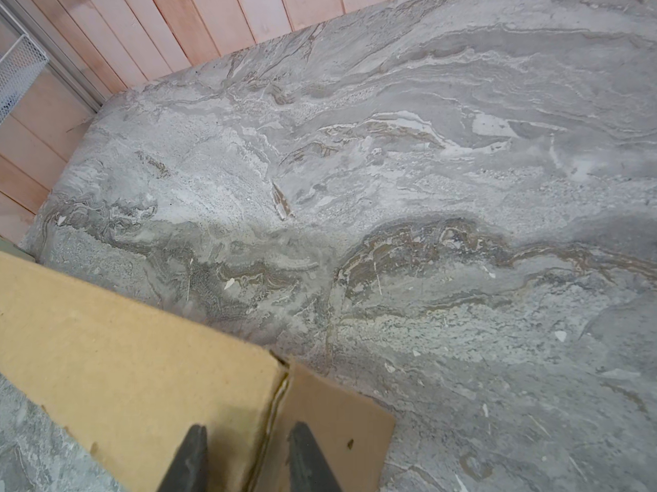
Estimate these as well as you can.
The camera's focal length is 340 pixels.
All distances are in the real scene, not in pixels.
* **straight-line distance the spot at column 495, row 176 to the spot at column 264, row 15:** 39.2 cm
* **measured depth of the spot at column 257, row 112:** 43.7 cm
* **the spot at column 256, row 168 distance from lens:** 38.6 cm
* **direct distance the spot at column 627, row 193–the spot at column 43, row 345:** 34.1 cm
